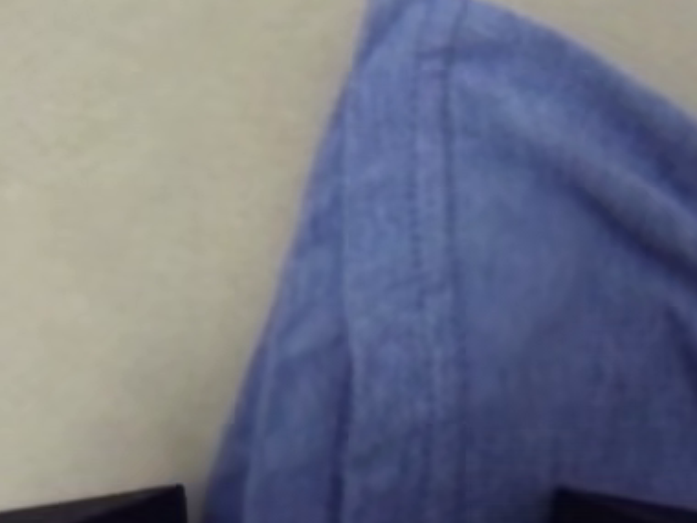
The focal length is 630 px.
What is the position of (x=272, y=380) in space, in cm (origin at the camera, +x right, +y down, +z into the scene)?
(-1.5, 2.3, 12.0)

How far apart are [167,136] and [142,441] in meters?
0.067

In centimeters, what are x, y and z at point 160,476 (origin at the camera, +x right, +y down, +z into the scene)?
(-3.8, 4.2, 11.8)

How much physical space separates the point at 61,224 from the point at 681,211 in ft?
0.445

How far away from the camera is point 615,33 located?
0.495 ft

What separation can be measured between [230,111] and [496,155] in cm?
6.0

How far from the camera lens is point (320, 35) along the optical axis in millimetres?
146

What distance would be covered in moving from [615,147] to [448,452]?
0.074 metres

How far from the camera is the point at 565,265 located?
0.398 feet

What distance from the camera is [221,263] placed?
13.0cm

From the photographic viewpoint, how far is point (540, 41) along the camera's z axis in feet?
0.466

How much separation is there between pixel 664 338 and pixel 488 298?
0.040 meters

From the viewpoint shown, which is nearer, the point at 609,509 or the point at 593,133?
the point at 609,509

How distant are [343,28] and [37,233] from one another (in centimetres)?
8.6

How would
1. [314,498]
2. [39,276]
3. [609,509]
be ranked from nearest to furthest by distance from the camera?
[609,509]
[314,498]
[39,276]

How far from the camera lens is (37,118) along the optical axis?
0.139 meters

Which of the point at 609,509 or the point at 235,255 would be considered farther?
the point at 235,255

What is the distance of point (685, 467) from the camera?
11.3 cm

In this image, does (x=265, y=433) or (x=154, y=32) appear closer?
(x=265, y=433)

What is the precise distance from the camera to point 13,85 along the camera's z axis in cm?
14.2

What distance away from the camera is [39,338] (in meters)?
0.125

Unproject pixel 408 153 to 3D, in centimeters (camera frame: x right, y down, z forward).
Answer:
(1.2, -2.3, 13.0)

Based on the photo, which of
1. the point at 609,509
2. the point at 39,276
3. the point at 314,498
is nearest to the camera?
the point at 609,509
